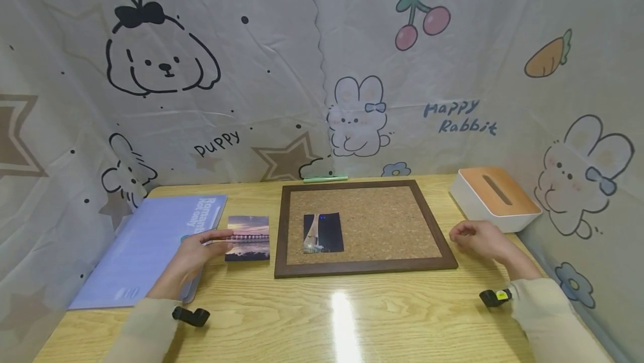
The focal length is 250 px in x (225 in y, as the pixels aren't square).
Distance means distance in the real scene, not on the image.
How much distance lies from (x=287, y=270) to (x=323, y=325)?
13.6 cm

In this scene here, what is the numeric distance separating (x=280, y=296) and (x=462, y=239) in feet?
1.32

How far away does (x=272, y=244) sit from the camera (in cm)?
58.5

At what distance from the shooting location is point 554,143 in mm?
476

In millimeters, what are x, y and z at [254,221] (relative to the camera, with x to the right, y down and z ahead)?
(-164, 104, 592)

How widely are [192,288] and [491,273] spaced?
633 mm

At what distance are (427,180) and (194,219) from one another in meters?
0.68

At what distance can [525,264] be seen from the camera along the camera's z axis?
1.388ft

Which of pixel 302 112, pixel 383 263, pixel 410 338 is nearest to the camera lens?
pixel 410 338

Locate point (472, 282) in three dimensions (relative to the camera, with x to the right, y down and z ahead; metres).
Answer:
(0.317, 0.235, 0.521)

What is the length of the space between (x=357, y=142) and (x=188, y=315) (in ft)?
1.85

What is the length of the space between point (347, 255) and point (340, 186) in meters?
0.25

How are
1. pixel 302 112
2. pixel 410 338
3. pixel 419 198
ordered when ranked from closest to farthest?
pixel 410 338 < pixel 302 112 < pixel 419 198

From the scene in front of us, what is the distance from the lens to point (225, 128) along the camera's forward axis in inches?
24.95

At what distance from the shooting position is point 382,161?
2.432ft

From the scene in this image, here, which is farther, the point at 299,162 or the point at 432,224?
the point at 299,162

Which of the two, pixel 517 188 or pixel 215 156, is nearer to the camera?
pixel 517 188

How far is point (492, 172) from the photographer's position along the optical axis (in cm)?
65.0

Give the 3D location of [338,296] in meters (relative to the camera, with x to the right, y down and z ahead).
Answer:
(0.032, 0.259, 0.506)

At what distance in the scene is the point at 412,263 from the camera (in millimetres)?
549

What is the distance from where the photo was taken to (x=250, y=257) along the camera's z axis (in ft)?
1.73

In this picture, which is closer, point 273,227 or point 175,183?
point 273,227

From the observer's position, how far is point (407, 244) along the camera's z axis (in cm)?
58.3
